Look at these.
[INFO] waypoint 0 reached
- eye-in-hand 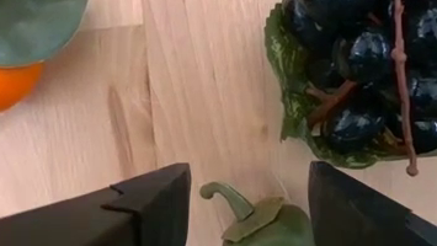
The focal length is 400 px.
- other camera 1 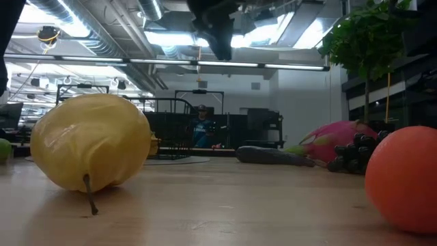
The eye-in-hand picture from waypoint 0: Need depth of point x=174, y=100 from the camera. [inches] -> 6.4 inches.
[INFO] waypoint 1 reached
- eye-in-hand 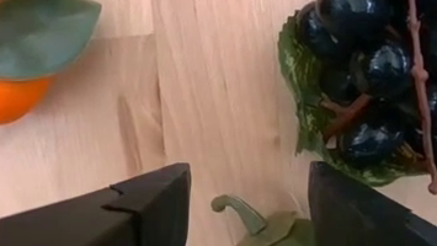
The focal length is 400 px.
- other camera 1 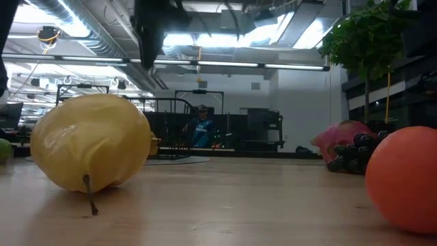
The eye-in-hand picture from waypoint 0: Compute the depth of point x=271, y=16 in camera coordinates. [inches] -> It's about 5.3 inches away.
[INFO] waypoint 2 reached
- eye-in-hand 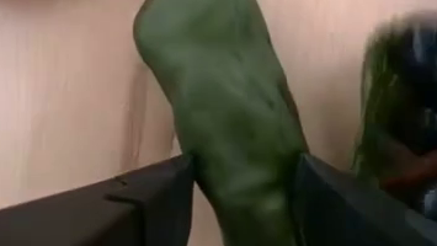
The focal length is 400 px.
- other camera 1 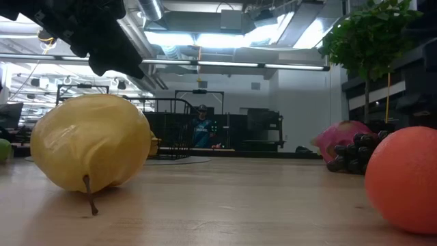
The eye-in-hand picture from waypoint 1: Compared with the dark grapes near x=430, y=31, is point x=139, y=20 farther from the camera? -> yep
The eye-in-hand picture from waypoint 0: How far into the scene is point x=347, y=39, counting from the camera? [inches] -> Around 4.5 inches.
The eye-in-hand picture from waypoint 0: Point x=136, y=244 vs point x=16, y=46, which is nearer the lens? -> Point x=136, y=244 is in front.
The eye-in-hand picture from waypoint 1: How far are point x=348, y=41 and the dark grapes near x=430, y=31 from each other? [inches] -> Close to 0.8 inches.
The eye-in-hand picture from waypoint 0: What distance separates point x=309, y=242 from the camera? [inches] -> Close to 5.5 inches.
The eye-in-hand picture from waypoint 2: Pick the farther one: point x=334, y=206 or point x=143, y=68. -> Point x=143, y=68.
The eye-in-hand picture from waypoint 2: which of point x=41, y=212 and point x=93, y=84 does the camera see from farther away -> Farther: point x=93, y=84
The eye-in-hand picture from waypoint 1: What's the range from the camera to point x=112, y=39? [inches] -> About 6.4 inches from the camera.
